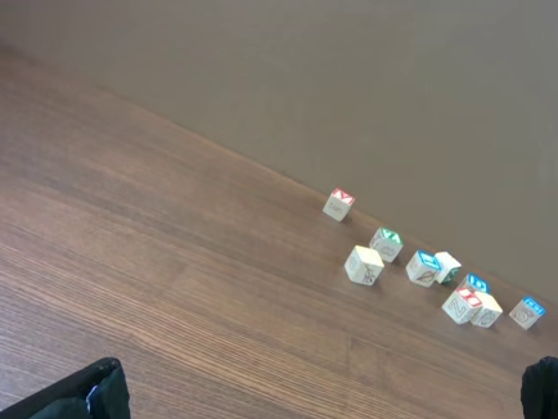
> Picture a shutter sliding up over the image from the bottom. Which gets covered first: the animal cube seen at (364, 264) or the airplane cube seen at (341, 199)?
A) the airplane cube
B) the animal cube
B
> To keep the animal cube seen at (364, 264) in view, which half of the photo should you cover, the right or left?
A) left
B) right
A
